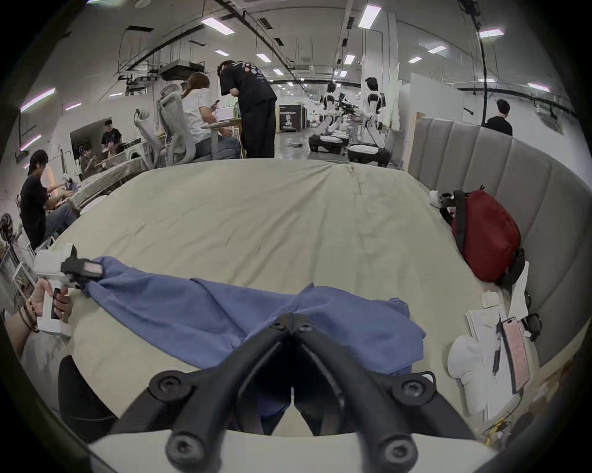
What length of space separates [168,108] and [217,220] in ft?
3.95

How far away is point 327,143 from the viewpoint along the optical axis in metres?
3.26

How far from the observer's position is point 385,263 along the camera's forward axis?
1.017 feet

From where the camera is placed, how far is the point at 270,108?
1.26 metres

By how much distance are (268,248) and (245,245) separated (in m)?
0.05

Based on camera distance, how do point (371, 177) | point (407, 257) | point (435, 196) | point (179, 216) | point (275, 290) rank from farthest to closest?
point (371, 177), point (435, 196), point (179, 216), point (407, 257), point (275, 290)

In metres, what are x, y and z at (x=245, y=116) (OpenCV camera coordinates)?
(-0.444, -1.056, 1.270)

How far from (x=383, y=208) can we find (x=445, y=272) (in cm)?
27.1

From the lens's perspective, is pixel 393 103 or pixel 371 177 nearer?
pixel 371 177

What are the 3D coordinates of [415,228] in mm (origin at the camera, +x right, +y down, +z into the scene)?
(326, -23, 408)

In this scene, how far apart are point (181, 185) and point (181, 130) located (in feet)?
2.27

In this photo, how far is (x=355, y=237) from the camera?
372mm

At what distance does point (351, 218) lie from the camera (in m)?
0.43

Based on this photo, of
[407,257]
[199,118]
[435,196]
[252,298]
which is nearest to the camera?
[252,298]

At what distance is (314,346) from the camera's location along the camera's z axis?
0.07 metres

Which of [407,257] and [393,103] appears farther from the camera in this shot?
[393,103]

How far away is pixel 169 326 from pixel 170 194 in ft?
1.99

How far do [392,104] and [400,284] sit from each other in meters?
3.67

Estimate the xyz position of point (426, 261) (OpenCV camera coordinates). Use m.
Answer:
(0.281, 0.054, 0.310)

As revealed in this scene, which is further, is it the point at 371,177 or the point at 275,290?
the point at 371,177

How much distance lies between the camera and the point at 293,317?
0.10m

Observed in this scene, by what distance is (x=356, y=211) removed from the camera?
18.33 inches

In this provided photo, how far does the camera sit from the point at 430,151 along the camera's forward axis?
60.8 cm
